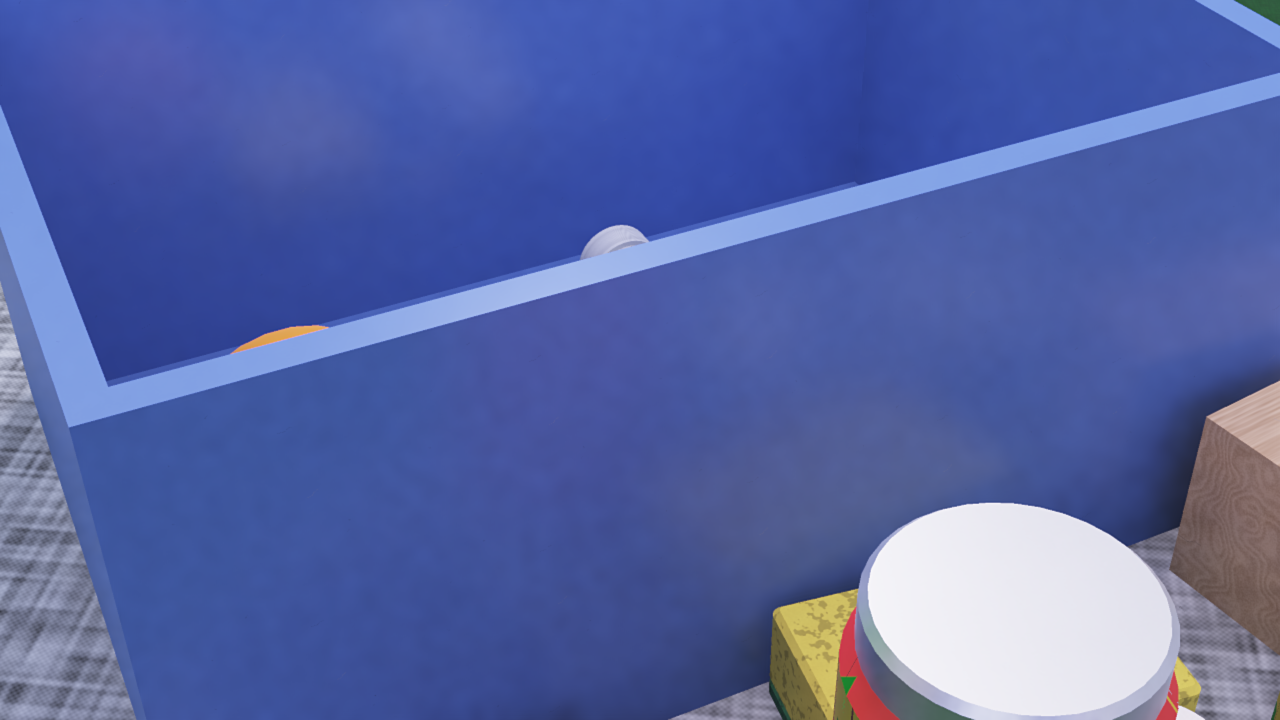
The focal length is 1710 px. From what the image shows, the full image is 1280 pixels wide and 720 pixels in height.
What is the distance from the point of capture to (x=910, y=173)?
46.4 cm

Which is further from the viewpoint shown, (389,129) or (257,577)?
(389,129)

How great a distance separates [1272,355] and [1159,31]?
0.114 metres

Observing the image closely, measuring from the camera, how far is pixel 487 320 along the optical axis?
0.414m

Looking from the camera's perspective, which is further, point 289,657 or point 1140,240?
point 1140,240

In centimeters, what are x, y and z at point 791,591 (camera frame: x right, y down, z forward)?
(4.6, 7.1, 52.3)

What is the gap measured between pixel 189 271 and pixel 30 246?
8.69 inches

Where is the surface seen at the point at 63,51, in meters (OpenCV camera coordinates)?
(-0.199, -0.106, 0.589)

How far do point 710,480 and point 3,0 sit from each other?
0.962ft

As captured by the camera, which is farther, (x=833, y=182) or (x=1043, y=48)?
(x=833, y=182)

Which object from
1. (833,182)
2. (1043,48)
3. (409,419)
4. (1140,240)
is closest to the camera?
(409,419)

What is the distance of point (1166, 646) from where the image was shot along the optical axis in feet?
1.133

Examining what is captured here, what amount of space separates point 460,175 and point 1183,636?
32.7 centimetres

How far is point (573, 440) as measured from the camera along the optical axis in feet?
1.471

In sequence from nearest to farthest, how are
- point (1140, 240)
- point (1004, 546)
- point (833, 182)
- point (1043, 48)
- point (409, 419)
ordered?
point (1004, 546) → point (409, 419) → point (1140, 240) → point (1043, 48) → point (833, 182)

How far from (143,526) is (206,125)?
10.30 inches

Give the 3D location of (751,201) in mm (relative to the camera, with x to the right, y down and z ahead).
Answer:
(50, -71, 765)

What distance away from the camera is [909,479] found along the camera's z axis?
1.703ft

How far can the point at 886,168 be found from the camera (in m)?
0.756

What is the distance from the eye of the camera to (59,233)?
625 mm

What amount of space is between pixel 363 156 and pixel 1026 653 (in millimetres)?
395

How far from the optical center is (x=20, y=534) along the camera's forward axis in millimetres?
602

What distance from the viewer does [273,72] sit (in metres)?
0.628
